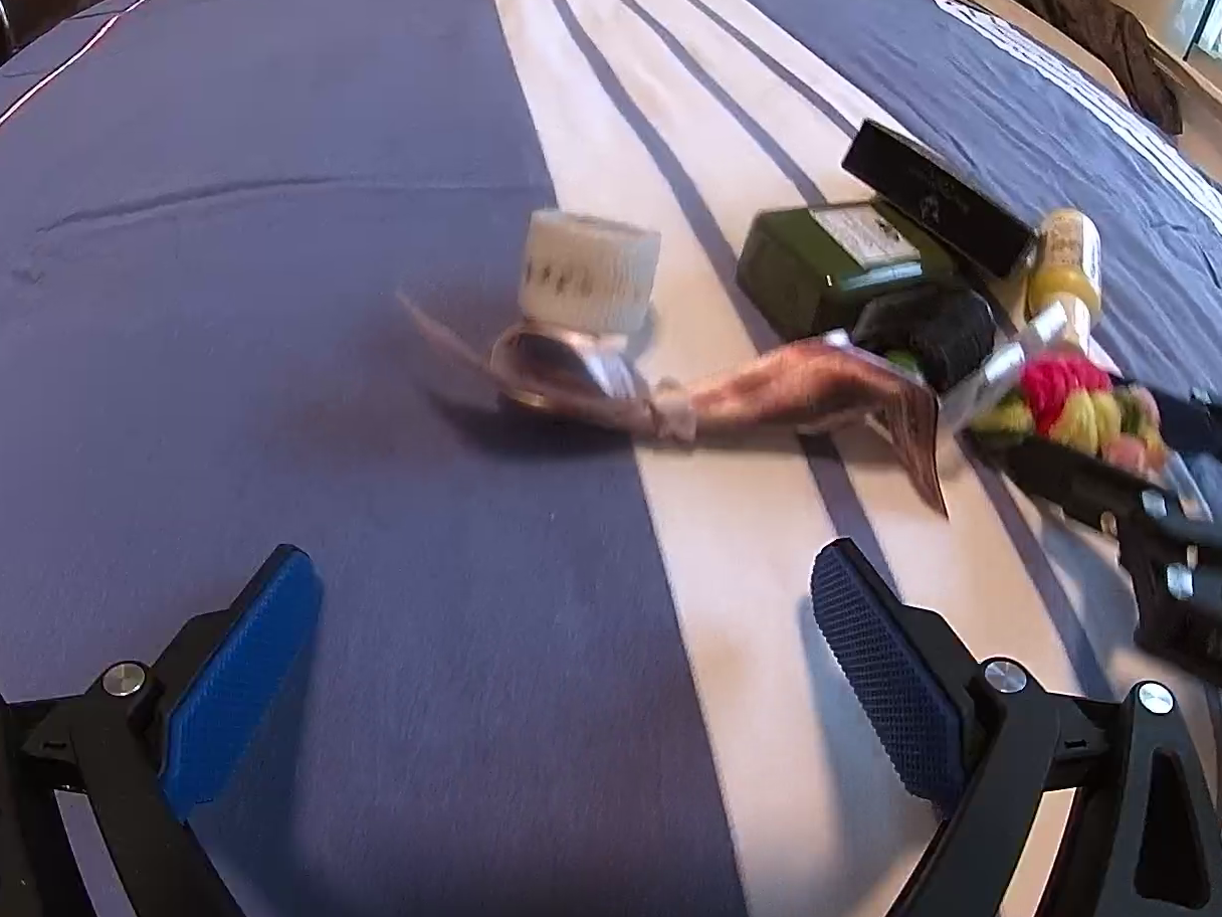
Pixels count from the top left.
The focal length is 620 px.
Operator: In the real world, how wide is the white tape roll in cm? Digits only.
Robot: 3.2
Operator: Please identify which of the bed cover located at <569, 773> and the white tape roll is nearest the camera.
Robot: bed cover
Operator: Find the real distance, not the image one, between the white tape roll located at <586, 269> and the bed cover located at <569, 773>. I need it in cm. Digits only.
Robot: 11.0
